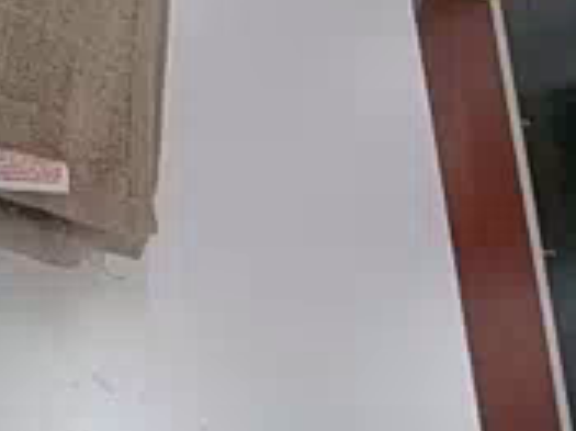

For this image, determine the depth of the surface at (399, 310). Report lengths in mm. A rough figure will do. 417 millimeters.
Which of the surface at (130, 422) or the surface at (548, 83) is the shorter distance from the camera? The surface at (130, 422).
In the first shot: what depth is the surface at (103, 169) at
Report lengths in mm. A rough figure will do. 257 millimeters.
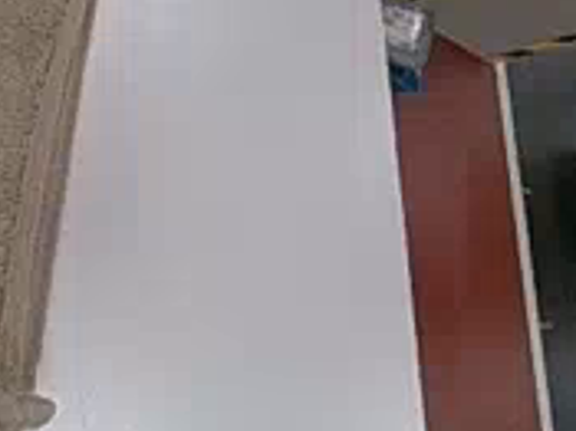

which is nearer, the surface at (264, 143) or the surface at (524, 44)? The surface at (264, 143).
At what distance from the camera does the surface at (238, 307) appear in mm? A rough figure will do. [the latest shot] 306 millimeters.
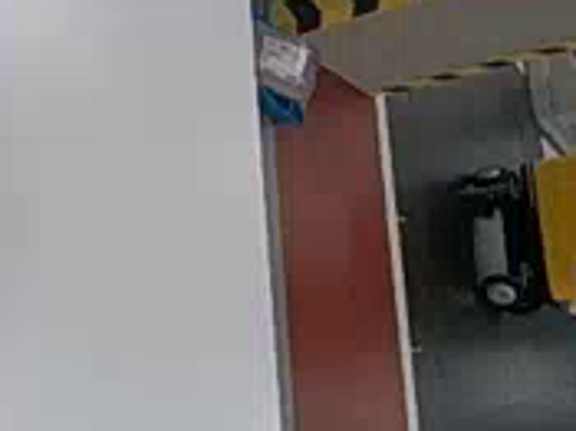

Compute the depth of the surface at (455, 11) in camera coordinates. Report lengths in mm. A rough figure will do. 2195 millimeters.
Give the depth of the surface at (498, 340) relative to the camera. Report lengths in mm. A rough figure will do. 4186 millimeters.
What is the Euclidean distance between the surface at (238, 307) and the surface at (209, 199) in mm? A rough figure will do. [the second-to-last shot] 48 millimeters.
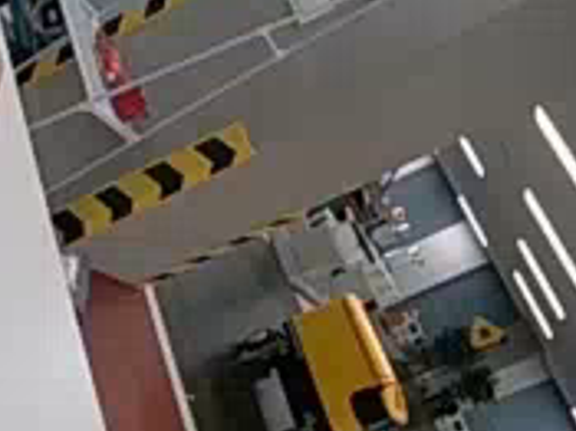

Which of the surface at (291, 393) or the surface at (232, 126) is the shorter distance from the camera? The surface at (232, 126).
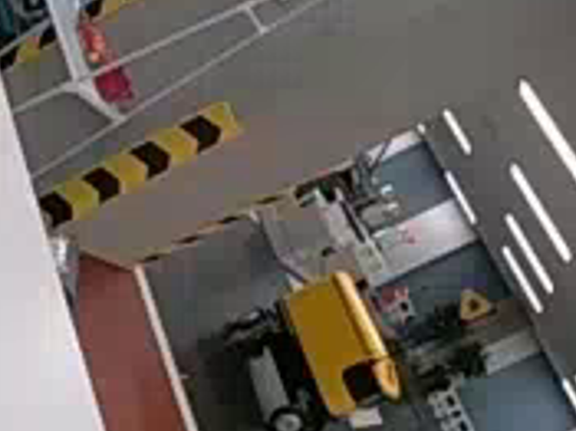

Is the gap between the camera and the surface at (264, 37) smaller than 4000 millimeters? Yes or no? Yes.
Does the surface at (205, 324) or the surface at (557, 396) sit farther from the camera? The surface at (557, 396).
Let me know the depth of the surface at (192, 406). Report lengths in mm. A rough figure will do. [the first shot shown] 287 millimeters.
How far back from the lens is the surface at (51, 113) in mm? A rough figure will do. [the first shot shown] 244 millimeters.
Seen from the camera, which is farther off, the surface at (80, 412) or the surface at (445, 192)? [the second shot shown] The surface at (445, 192).
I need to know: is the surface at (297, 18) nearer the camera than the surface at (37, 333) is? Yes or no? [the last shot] No.
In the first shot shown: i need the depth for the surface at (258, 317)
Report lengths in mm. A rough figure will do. 325 millimeters.
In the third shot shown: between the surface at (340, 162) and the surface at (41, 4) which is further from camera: The surface at (340, 162).
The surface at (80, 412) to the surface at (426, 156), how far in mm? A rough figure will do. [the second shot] 2216 millimeters.
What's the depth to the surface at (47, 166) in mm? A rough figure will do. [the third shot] 288 millimeters.
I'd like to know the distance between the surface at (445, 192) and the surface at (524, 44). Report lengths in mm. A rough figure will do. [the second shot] 656 millimeters.
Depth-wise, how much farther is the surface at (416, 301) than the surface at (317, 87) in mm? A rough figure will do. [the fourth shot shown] 12412 millimeters.
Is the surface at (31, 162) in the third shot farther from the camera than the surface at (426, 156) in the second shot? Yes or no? No.
